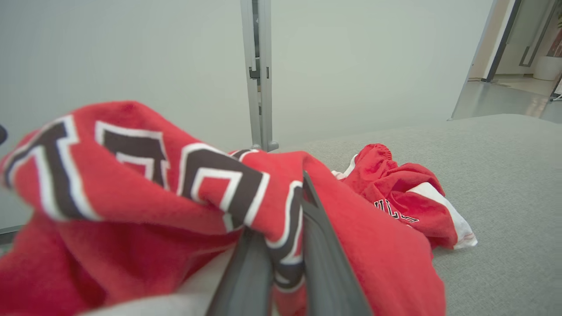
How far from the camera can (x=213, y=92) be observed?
0.691 m

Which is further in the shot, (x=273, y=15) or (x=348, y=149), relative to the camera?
(x=273, y=15)

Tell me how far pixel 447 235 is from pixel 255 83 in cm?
66.1

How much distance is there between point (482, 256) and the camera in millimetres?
255

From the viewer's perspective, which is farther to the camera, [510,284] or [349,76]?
[349,76]

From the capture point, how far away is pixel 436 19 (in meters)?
0.789

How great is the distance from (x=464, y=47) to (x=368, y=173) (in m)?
1.028

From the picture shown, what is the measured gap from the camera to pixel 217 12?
0.587 metres

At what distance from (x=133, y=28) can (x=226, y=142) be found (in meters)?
0.404

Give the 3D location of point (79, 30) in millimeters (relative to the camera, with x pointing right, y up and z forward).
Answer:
(-502, 360, 508)

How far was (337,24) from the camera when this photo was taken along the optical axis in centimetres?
69.9

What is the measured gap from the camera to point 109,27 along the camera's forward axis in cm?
52.6

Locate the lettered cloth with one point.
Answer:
(131,175)

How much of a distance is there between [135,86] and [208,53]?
9.18 inches

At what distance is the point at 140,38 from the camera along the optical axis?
1.837 feet

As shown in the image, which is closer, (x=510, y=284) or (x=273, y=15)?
(x=510, y=284)

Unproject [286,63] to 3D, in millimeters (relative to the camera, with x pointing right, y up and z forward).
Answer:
(20, 367, 711)

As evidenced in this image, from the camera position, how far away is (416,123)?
1031 millimetres
